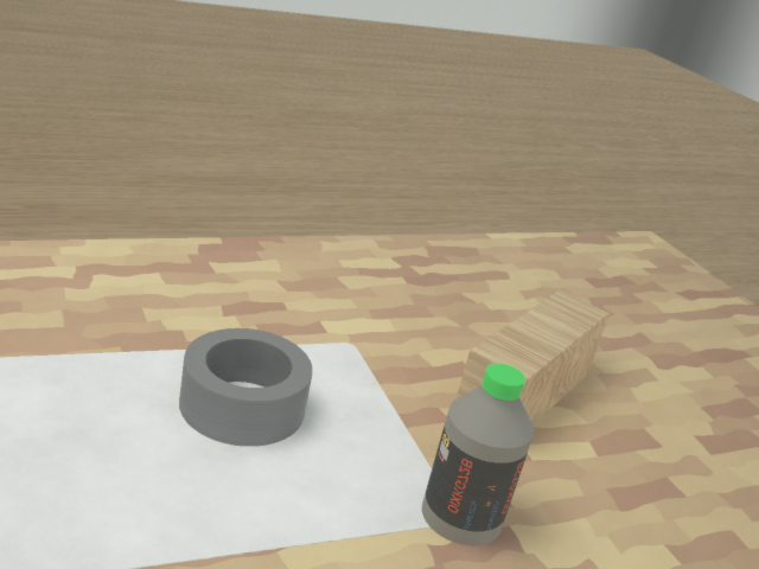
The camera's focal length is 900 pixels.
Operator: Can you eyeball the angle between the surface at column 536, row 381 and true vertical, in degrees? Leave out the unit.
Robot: 1
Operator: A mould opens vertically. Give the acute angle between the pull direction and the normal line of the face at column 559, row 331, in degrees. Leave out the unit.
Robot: 0
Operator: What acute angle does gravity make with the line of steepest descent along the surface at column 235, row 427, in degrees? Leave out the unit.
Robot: 0
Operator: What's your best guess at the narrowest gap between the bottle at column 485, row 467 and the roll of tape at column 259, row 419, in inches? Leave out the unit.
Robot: 5
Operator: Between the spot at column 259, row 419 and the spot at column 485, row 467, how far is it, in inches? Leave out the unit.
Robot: 8
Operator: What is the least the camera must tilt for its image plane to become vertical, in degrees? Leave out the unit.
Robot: 27
